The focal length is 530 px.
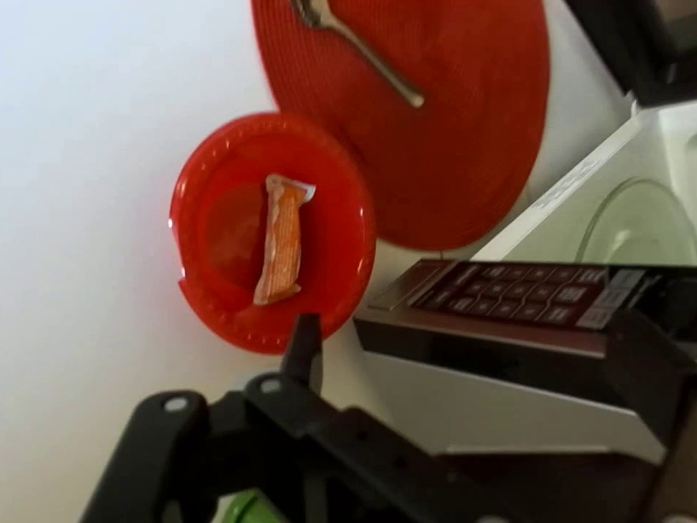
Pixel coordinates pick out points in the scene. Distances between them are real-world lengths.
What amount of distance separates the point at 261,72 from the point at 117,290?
0.583 feet

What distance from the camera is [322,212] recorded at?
38.8cm

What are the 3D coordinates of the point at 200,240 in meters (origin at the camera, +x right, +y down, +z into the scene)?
(-0.089, -0.013, 0.322)

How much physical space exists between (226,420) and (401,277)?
32.2 cm

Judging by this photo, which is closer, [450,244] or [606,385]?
[606,385]

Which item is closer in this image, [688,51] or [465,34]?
[465,34]

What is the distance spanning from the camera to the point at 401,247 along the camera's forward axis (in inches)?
18.32

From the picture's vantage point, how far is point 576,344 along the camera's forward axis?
0.27m

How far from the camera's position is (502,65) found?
0.54 metres

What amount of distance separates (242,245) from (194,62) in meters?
0.12

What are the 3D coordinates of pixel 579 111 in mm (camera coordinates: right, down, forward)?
(284, -184, 647)

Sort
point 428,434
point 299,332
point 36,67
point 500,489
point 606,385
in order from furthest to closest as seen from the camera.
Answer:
point 428,434 > point 36,67 > point 606,385 > point 299,332 > point 500,489

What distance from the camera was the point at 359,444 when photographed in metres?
0.09

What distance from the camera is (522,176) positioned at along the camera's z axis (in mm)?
571

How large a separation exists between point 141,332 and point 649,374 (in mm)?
285

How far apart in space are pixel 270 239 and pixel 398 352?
120 millimetres

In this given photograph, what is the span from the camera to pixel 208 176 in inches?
12.08

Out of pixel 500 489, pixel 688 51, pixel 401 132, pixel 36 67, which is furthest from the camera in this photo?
pixel 688 51

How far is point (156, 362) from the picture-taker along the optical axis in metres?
0.34

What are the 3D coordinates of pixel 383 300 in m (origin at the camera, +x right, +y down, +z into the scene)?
(0.027, 0.029, 0.401)

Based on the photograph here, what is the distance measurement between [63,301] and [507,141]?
43.5 cm

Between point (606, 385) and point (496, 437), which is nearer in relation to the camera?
point (606, 385)

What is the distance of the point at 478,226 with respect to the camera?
1.734 feet
